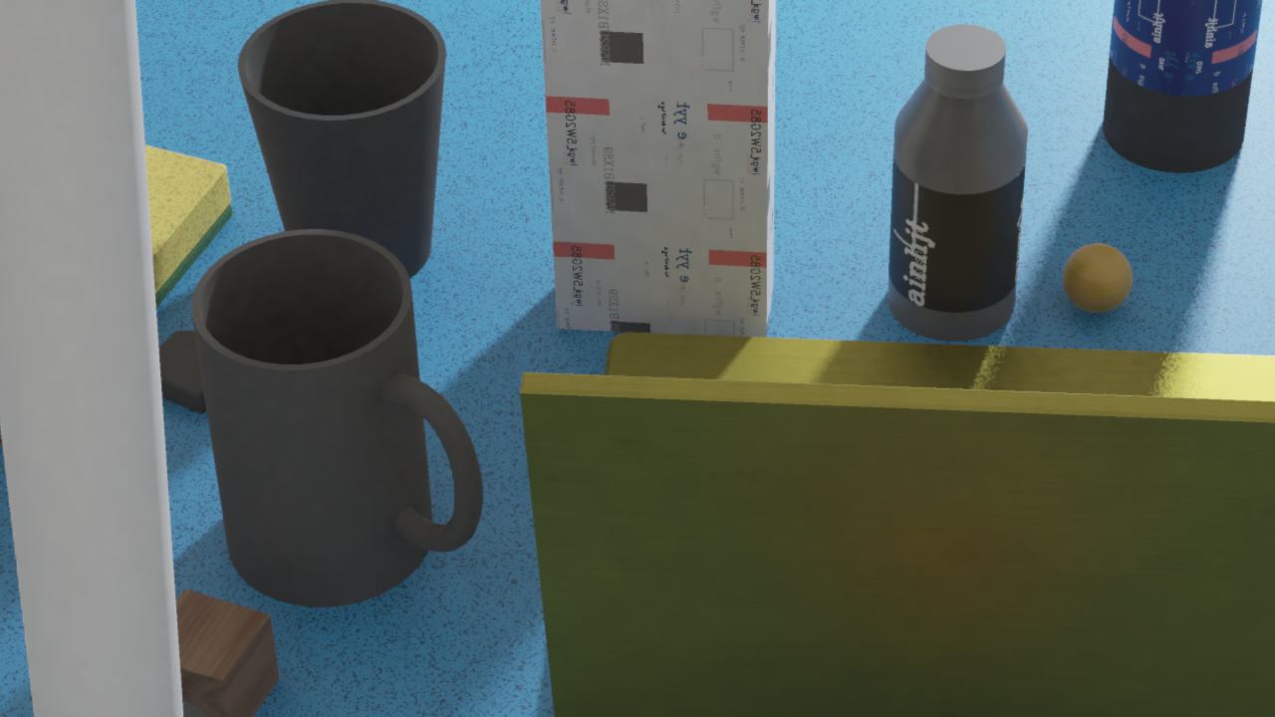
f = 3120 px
The range from the camera to the mug @ (326, 425) is 1068mm.
From the lens, the spot at (272, 29) is about 1235mm away.
The z-distance from the camera to the cup @ (357, 152) is 1200mm.
The segment joining the cube @ (224, 655) and the ball @ (1097, 278) has a length of 382mm.
Along the camera's viewing axis, the ball @ (1097, 278) is 1220mm out.
The estimated depth of the cube @ (224, 655) from the camera is 1061mm.
The spot at (840, 507) is at a depth of 953mm.
Between the cup @ (357, 152) and the mug @ (326, 425), the distance is 167mm.
